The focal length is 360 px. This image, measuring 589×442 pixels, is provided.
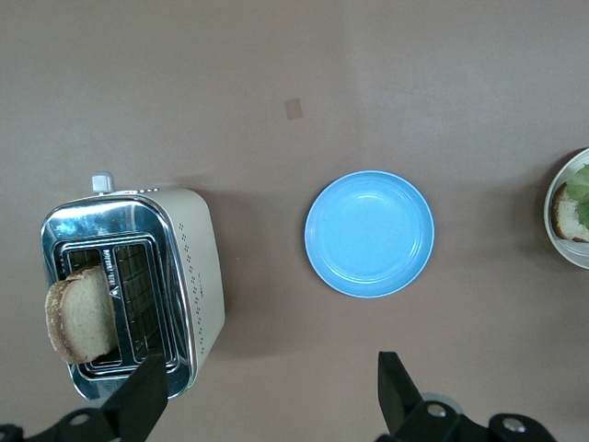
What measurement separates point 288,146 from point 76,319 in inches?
14.12

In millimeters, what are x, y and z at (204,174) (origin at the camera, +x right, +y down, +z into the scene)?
(-145, -79, 559)

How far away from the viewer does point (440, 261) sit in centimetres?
57.6

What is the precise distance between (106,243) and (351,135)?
36.9cm

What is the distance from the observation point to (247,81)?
0.539 m

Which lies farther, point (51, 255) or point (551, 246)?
point (551, 246)

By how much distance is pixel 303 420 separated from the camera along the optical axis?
2.029 ft

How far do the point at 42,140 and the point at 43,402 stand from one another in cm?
45.0

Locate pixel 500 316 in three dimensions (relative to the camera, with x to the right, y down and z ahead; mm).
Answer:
(337, 152, 588)

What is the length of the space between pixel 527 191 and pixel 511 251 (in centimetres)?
10.0

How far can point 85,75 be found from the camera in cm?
54.0

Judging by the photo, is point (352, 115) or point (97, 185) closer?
point (97, 185)

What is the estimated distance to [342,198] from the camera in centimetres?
55.3

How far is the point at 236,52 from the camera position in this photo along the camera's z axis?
1.750 feet

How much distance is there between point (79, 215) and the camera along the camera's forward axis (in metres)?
0.385

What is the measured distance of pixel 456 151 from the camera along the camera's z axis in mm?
551

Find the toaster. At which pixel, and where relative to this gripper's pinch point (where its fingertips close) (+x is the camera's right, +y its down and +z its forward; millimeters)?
[198,267], offset (-117, -8, 293)

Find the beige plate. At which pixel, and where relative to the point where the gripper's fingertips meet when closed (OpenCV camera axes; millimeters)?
[552,222], offset (413, -66, 393)

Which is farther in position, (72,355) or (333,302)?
(333,302)
